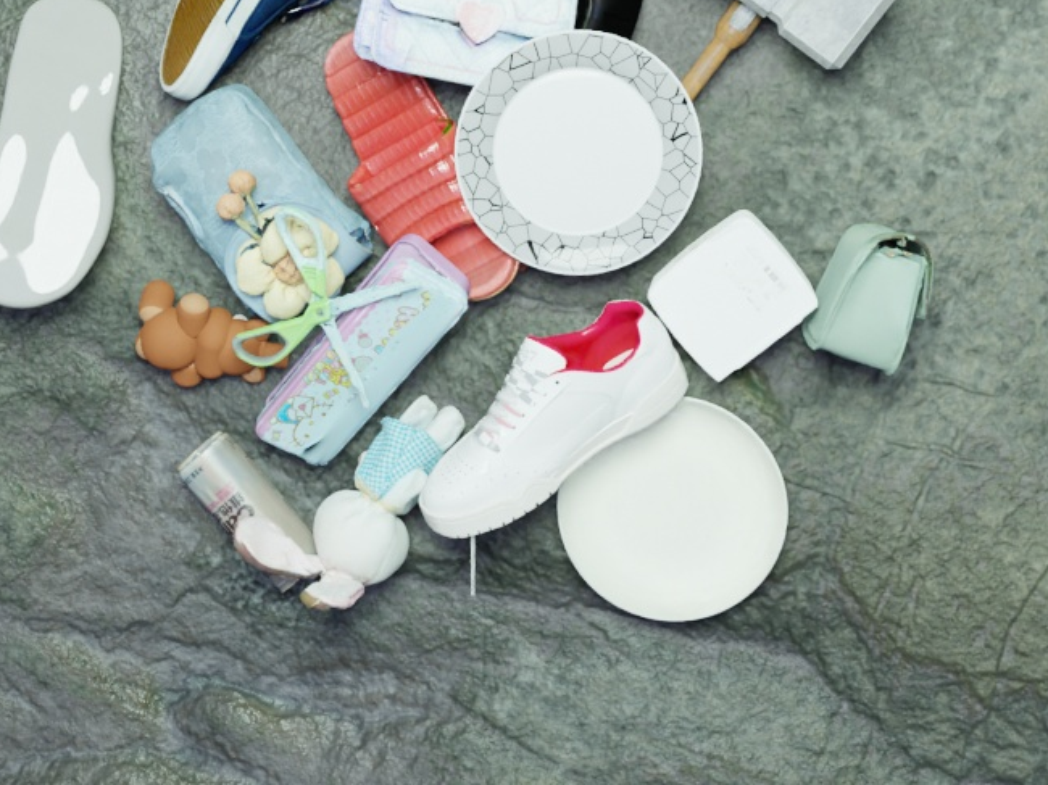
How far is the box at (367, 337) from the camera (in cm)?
118.4
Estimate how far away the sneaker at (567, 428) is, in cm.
114.0
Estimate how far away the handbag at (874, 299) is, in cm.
112.4
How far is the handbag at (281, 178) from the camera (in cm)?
118.4
